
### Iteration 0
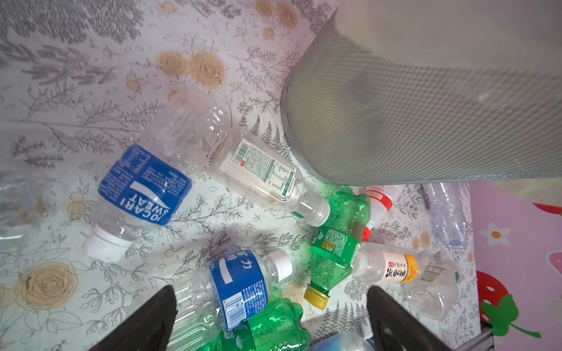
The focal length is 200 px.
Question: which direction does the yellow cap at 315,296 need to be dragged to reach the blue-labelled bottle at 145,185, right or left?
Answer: left

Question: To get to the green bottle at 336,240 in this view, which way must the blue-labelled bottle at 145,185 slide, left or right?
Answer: right

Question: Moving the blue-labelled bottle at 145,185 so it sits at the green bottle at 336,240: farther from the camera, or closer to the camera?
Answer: farther

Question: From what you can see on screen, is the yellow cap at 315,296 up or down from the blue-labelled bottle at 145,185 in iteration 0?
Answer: down

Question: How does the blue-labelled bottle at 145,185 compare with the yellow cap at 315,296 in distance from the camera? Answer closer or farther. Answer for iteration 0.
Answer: closer


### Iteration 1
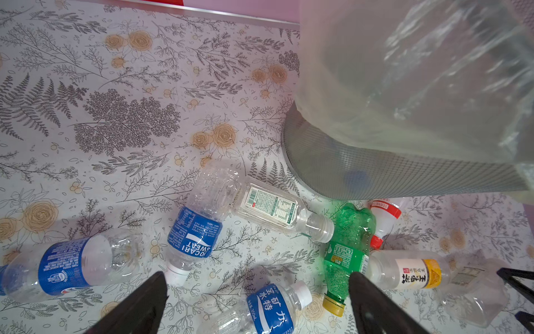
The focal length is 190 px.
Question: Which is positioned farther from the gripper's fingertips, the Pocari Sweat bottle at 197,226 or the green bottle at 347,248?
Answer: the green bottle

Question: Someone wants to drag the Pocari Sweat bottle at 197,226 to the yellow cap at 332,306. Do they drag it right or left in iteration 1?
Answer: right

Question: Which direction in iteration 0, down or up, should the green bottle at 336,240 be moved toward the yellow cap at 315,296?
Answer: down

